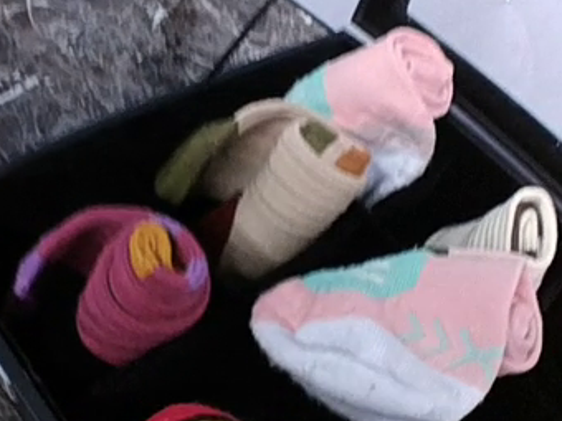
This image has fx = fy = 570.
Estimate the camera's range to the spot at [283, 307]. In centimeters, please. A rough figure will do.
20 cm from the camera.

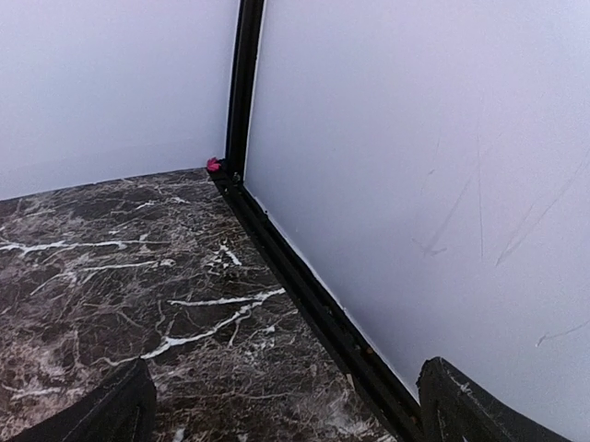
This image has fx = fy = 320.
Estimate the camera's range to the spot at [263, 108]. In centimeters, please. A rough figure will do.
47 cm from the camera.

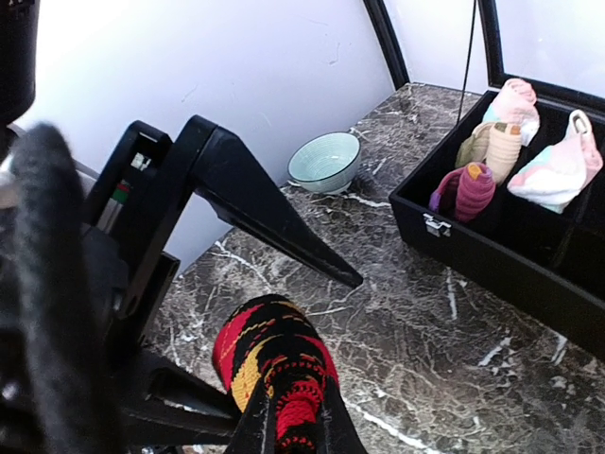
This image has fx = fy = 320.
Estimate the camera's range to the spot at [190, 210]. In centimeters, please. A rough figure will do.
53 cm from the camera.

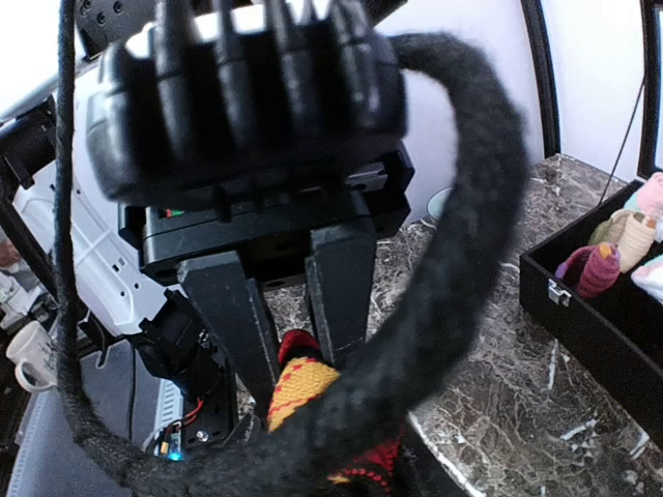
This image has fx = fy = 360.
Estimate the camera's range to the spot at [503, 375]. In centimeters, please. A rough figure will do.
31 cm from the camera.

